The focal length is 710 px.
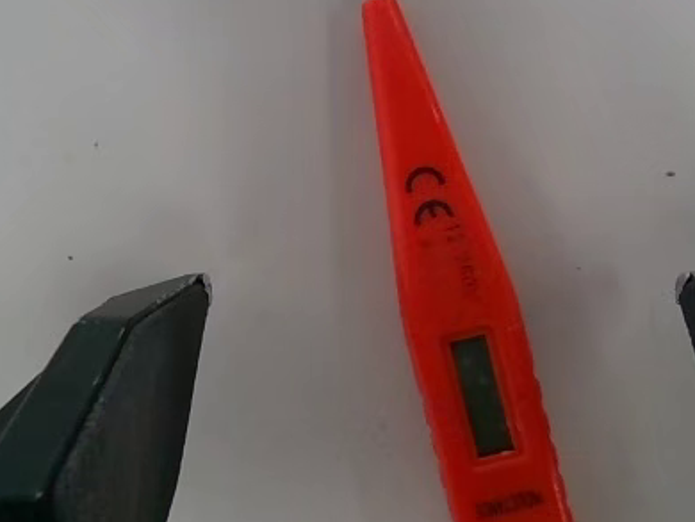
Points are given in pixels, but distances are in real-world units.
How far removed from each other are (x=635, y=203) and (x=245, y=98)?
0.202ft

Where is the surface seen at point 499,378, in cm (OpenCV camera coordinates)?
(2.1, 1.6, 9.8)

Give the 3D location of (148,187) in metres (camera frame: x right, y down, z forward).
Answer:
(-0.030, -0.011, 0.110)

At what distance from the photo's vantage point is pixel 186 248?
4.30 inches

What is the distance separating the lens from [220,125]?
0.108m

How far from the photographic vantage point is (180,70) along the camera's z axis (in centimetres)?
10.9

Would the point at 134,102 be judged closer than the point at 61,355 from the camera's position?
No

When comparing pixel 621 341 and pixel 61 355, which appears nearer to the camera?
pixel 61 355

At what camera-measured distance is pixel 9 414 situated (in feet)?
0.226

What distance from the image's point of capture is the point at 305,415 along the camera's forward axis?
10.8 cm

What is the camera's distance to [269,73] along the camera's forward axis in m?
0.108

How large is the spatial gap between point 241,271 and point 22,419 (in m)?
0.046

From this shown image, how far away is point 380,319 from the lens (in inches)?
4.21

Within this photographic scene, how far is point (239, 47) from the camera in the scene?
0.354ft

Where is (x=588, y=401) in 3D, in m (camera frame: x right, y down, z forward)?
(0.037, 0.022, 0.106)

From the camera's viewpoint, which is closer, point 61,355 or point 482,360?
point 61,355

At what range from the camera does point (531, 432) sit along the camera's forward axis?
0.319 ft

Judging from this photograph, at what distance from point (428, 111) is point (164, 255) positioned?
0.045m

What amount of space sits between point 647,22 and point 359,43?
0.145ft

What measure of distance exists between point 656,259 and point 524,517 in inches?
1.71

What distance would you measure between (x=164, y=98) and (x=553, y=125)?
0.059 meters
